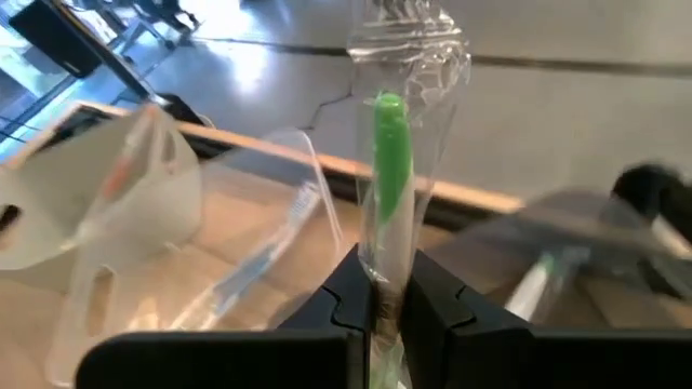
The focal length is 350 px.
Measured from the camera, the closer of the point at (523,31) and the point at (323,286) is the point at (323,286).
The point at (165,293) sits 321 mm from the camera.
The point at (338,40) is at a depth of 2165 mm.
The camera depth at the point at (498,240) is 246 mm.
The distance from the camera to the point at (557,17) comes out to 1680 mm.
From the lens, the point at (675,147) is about 1128 mm away.
